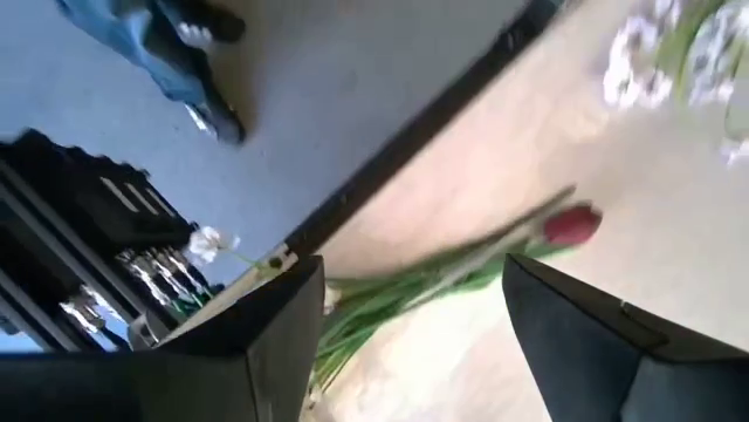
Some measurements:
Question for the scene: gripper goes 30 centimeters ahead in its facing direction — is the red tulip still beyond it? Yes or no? No.
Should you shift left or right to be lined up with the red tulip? right
